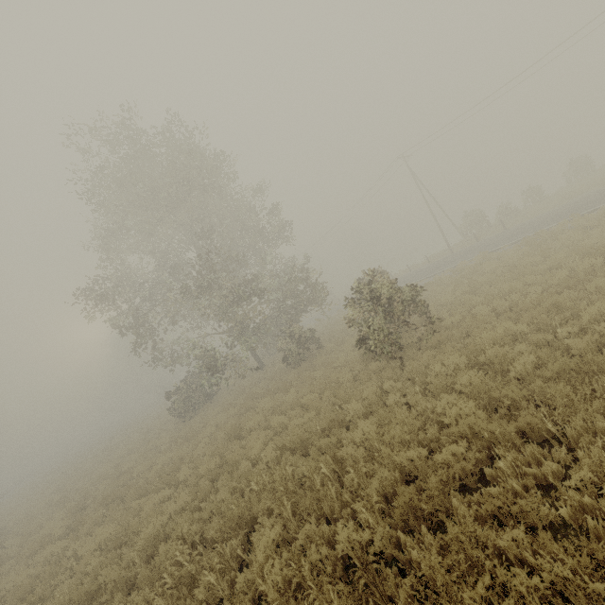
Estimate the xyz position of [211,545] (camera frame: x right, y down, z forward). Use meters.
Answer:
(-2.00, 5.33, 6.63)

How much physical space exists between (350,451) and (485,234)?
30757 millimetres

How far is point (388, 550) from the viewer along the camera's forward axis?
13.7ft

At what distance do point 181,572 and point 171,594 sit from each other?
0.43 metres

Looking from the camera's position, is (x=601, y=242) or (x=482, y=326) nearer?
(x=482, y=326)

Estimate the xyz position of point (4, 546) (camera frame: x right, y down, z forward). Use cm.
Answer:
(-1448, 1186, 1469)

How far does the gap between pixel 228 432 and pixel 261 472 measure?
18.2ft

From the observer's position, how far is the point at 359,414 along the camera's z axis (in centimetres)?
809

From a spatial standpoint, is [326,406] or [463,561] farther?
[326,406]

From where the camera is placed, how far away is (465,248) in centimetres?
2770

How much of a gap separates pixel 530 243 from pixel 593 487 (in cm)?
1542

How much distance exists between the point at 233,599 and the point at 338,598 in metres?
1.53

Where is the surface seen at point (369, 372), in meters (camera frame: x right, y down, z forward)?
(2.26, 2.39, 10.27)

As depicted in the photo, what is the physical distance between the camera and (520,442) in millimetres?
4605

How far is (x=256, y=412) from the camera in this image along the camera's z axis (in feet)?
43.9

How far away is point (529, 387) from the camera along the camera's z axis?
18.6ft

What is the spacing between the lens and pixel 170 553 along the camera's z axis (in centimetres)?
616

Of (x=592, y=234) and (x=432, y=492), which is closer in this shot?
(x=432, y=492)

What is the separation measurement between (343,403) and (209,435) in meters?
8.26

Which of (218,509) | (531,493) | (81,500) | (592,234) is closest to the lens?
(531,493)

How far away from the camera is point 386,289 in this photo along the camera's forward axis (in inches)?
422

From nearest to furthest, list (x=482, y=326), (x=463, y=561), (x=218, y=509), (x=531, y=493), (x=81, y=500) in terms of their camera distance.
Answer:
(x=463, y=561) < (x=531, y=493) < (x=218, y=509) < (x=482, y=326) < (x=81, y=500)
